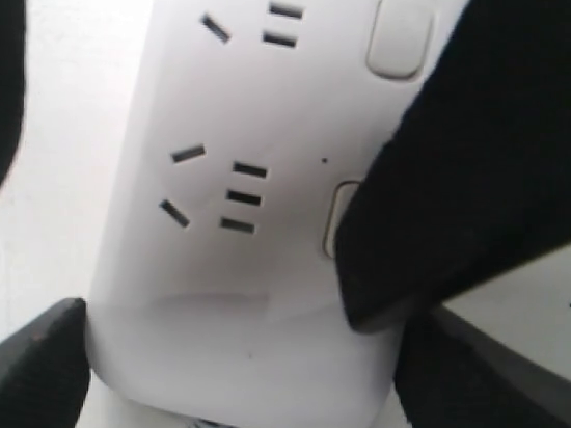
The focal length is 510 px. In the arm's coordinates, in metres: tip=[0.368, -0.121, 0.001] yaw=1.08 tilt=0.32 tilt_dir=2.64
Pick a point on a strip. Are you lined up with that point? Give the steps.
Strip: pixel (220, 250)
Where the gripper would land: (246, 354)
Gap right in the image: about -0.006 m
Gap up in the image: about 0.025 m
Image right, in the arm's axes = (cos(yaw), sin(yaw)) = (cos(1.08), sin(1.08)) = (0.471, 0.882)
Image up, in the arm's axes = (-sin(yaw), cos(yaw)) = (-0.882, 0.471)
Move = gap right * image right + gap up * image up = -0.006 * (0.471, 0.882) + 0.025 * (-0.882, 0.471) = (-0.025, 0.006) m
Goal = tip + move = (0.368, -0.121) + (-0.025, 0.006) = (0.343, -0.115) m
Length of the move = sqrt((-0.025)^2 + 0.006^2) = 0.026 m
Lined up (within 0.02 m)? 0.026 >= 0.02, so no
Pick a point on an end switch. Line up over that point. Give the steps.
End switch: pixel (335, 215)
Where the gripper would land: (246, 354)
Gap right in the image: about 0.019 m
Gap up in the image: about 0.033 m
Image right, in the arm's axes = (cos(yaw), sin(yaw)) = (cos(1.08), sin(1.08)) = (0.471, 0.882)
Image up, in the arm's axes = (-sin(yaw), cos(yaw)) = (-0.882, 0.471)
Move = gap right * image right + gap up * image up = 0.019 * (0.471, 0.882) + 0.033 * (-0.882, 0.471) = (-0.020, 0.032) m
Goal = tip + move = (0.368, -0.121) + (-0.020, 0.032) = (0.348, -0.089) m
Length of the move = sqrt((-0.020)^2 + 0.032^2) = 0.038 m
Already lined up (within 0.02 m)? 0.038 >= 0.02, so no
